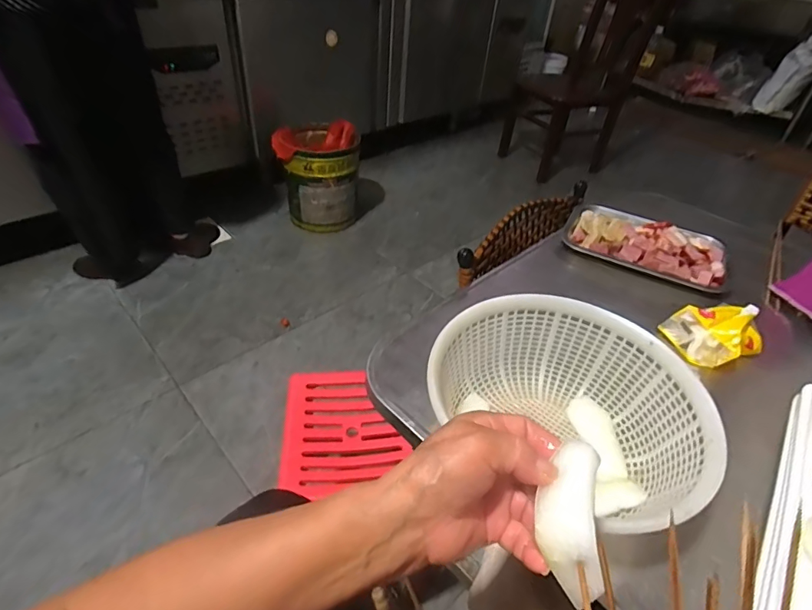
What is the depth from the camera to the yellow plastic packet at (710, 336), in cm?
57.8
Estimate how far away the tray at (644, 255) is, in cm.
76.2
